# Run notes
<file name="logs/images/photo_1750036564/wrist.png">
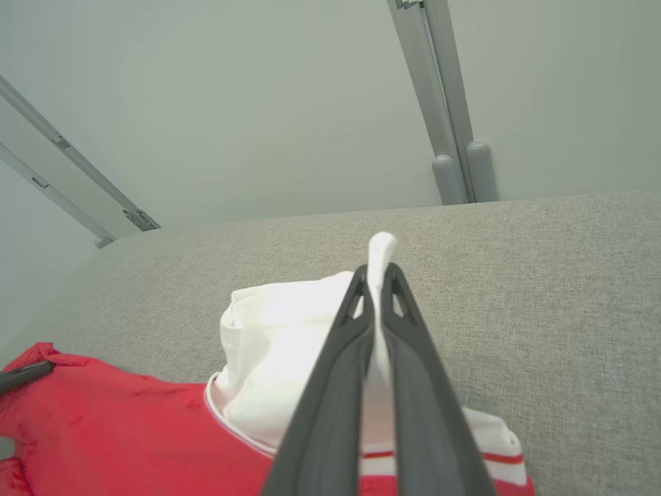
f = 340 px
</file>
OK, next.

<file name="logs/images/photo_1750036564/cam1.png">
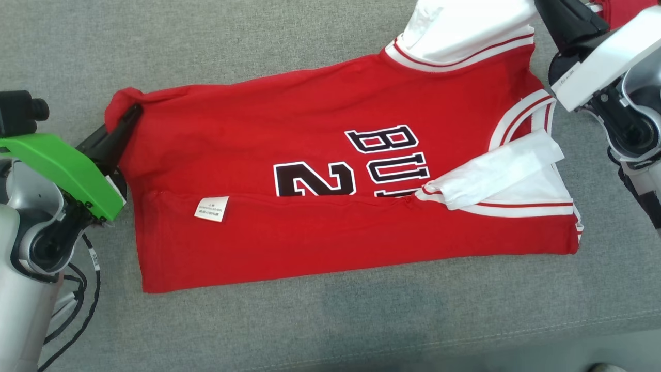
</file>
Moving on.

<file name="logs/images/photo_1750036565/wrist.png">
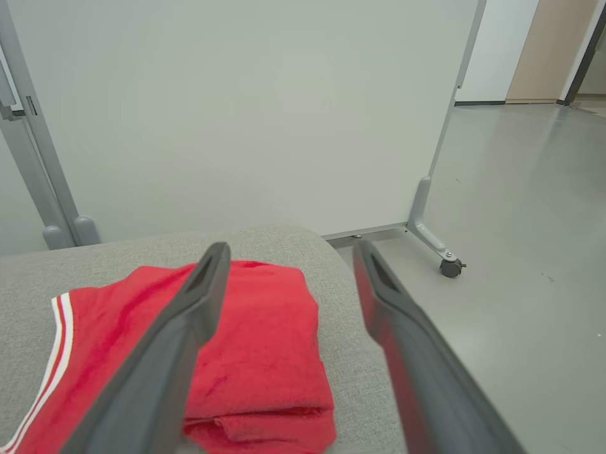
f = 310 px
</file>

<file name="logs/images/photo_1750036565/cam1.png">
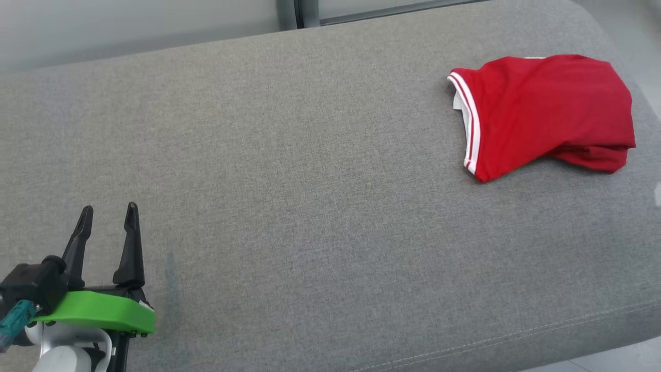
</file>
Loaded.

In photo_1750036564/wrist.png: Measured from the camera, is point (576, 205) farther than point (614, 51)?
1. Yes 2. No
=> 2. No
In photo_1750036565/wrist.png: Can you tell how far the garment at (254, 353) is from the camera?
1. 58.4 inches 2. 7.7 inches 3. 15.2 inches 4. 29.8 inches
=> 2. 7.7 inches
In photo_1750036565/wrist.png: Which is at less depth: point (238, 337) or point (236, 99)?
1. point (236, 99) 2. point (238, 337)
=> 2. point (238, 337)
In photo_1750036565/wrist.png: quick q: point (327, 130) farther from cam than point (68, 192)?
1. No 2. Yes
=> 2. Yes
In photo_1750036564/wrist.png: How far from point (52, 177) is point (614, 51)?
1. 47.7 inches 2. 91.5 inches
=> 1. 47.7 inches
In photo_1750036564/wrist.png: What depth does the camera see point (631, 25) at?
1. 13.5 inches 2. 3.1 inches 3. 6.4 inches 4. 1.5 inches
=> 1. 13.5 inches
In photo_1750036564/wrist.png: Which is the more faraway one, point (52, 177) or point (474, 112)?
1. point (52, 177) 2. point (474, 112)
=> 1. point (52, 177)
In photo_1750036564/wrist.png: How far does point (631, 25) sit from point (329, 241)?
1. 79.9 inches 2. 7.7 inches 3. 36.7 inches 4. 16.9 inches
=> 4. 16.9 inches
